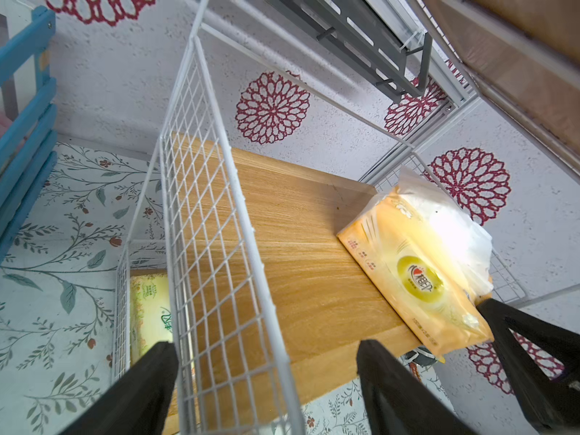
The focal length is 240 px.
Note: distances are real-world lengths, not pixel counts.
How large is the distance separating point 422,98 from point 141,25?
65.5 cm

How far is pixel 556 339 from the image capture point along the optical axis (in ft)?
0.662

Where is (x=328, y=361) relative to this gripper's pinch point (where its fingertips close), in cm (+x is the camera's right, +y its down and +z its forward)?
(3.0, 3.5, 6.0)

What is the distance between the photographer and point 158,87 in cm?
40.9

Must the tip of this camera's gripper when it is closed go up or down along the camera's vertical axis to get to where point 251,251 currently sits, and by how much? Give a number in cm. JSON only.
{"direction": "up", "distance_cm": 4.0}

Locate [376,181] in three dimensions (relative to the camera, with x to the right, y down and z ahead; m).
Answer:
(0.278, -0.110, 0.815)

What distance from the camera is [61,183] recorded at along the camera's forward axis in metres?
0.349

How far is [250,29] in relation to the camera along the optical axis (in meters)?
0.394

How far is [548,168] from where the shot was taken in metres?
0.581

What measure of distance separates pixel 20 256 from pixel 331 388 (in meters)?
0.383

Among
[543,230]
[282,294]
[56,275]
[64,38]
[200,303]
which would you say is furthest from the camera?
[543,230]

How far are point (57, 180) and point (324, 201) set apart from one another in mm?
403

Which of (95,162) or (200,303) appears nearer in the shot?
(200,303)

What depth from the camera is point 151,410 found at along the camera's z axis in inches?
2.82

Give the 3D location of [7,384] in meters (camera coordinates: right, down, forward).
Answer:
(-0.280, 0.156, 0.222)

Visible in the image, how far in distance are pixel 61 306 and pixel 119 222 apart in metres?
0.134

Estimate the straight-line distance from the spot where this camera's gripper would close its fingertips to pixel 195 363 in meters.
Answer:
0.042

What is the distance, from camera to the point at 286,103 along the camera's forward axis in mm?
533

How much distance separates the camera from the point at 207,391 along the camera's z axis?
100mm

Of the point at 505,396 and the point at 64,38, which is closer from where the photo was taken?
the point at 64,38

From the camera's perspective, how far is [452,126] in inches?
28.08

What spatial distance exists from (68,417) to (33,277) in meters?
0.156

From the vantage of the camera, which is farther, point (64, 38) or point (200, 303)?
point (64, 38)

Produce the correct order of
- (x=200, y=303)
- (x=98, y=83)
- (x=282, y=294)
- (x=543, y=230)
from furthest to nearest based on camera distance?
(x=543, y=230), (x=98, y=83), (x=282, y=294), (x=200, y=303)

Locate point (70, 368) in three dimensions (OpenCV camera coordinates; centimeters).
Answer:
(-24.5, 15.8, 25.5)

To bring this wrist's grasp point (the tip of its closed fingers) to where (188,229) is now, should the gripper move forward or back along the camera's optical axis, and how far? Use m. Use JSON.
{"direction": "forward", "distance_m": 0.045}

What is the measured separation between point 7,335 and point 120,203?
0.205 meters
